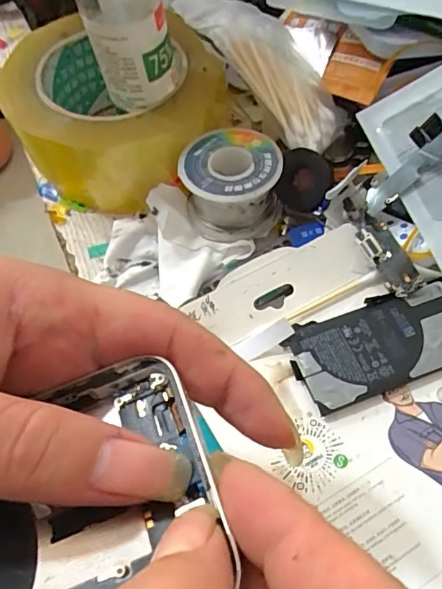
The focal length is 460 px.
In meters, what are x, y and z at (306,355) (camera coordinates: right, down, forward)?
(0.041, 0.030, 0.210)

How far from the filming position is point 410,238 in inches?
9.09

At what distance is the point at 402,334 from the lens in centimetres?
21.0

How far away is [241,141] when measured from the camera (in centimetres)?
26.6

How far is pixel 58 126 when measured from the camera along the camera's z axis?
0.886 ft

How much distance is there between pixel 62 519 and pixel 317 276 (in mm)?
165

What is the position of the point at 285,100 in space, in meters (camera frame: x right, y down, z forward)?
(0.038, -0.101, 0.270)

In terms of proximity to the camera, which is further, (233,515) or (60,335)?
(60,335)

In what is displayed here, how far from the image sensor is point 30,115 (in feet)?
0.91

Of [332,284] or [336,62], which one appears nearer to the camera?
[332,284]

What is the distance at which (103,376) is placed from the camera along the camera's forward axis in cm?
13.2

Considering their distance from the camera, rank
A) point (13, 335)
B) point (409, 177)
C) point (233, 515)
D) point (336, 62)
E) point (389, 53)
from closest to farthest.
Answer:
1. point (233, 515)
2. point (13, 335)
3. point (409, 177)
4. point (389, 53)
5. point (336, 62)

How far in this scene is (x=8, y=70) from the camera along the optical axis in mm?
295

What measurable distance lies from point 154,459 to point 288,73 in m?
0.23

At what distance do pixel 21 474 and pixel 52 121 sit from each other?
0.22 meters

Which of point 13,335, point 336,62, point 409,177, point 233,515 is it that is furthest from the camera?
point 336,62

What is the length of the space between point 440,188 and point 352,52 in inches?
4.11

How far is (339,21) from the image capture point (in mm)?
282

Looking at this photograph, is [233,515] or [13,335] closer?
[233,515]

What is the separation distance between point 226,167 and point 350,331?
10.9 centimetres

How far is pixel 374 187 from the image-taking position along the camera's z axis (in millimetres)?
244

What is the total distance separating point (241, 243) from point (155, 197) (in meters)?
0.05

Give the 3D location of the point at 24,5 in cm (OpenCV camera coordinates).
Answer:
(-12.1, -17.9, 35.3)
